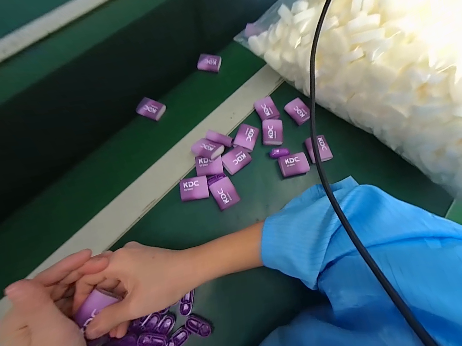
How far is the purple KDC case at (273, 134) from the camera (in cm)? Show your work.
Endpoints: (272, 119), (272, 145)
Actual size ≈ 4.5 cm
Apparent size = 145 - 119 = 26 px
Focal length ≈ 210 px
Distance from the camera = focal length × actual size / apparent size = 210 × 4.5 / 26 = 36.3 cm
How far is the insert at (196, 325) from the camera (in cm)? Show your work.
Endpoints: (186, 320), (212, 331)
Actual size ≈ 3.5 cm
Apparent size = √((212 - 186)² + (331 - 320)²) = 28 px
Distance from the camera = focal length × actual size / apparent size = 210 × 3.5 / 28 = 26.2 cm
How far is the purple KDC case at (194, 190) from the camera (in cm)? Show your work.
Endpoints: (179, 191), (208, 186)
Actual size ≈ 4.4 cm
Apparent size = √((208 - 179)² + (191 - 186)²) = 29 px
Distance from the camera = focal length × actual size / apparent size = 210 × 4.4 / 29 = 31.9 cm
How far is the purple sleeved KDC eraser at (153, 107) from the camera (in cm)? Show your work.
Endpoints: (138, 104), (163, 114)
Actual size ≈ 4.8 cm
Apparent size = √((163 - 138)² + (114 - 104)²) = 27 px
Distance from the camera = focal length × actual size / apparent size = 210 × 4.8 / 27 = 37.3 cm
